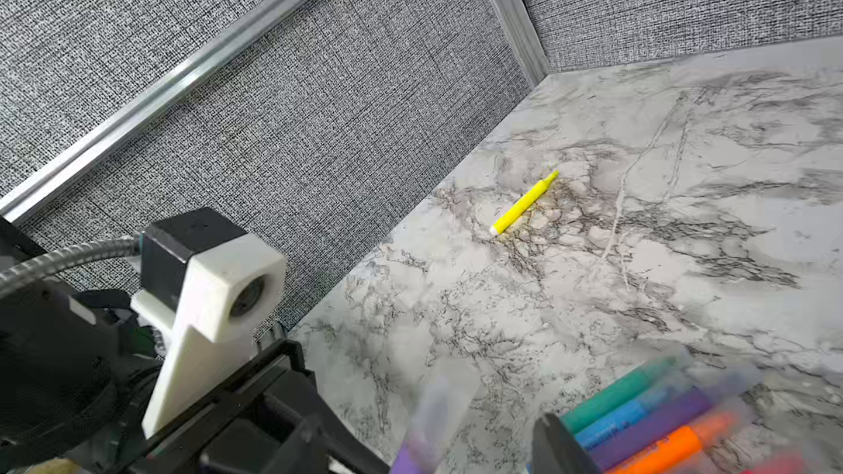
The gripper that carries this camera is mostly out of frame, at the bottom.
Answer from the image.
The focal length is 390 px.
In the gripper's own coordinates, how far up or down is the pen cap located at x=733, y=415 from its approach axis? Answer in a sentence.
In the gripper frame, the vertical correction needed to align with the pen cap located at x=733, y=415 is 121 millimeters down.
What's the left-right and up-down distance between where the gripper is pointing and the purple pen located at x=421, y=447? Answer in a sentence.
For a straight-on approach to the purple pen located at x=421, y=447, shift the end effector 5 millimeters to the left and 36 millimeters down.
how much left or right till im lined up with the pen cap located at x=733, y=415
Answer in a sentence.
With respect to the gripper tips, the lateral displacement of the pen cap located at x=733, y=415 is 185 millimeters to the right.
